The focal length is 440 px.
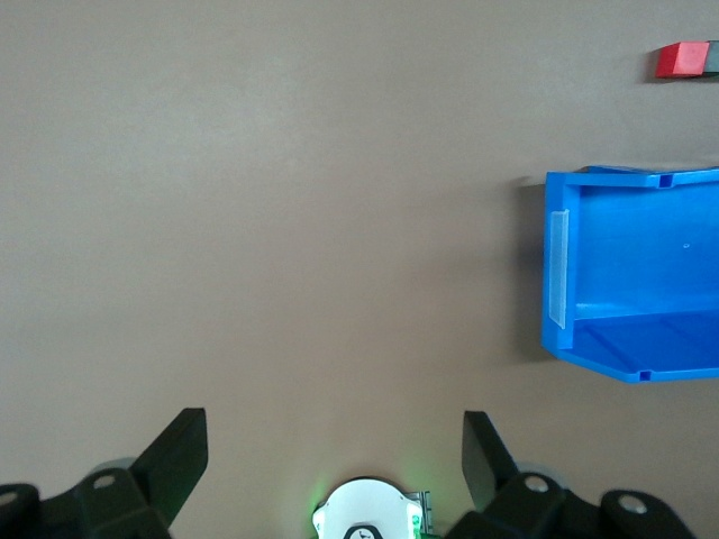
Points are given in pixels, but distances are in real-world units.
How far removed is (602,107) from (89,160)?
67.7 cm

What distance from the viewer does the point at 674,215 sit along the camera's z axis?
0.584m

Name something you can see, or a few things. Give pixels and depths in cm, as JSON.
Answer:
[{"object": "red cube", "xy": [679, 60], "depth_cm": 50.4}]

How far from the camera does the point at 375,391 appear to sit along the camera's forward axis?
66.7cm

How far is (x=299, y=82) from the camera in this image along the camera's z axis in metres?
0.548

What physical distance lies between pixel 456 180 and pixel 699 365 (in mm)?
364

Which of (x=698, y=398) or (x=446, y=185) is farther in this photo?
(x=698, y=398)

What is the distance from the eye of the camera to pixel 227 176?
1.912 feet

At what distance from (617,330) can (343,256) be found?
1.300 feet

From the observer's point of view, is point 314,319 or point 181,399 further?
point 181,399

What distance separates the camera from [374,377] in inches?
26.02

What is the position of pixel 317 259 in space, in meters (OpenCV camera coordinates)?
(-0.064, -0.020, 0.612)

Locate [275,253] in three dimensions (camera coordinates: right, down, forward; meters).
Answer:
(-0.122, -0.030, 0.610)

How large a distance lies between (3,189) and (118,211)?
16.0cm

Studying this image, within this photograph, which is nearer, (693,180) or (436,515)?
(693,180)

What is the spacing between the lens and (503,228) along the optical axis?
59.4 cm

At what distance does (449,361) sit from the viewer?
0.650 meters

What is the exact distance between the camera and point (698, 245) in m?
0.594
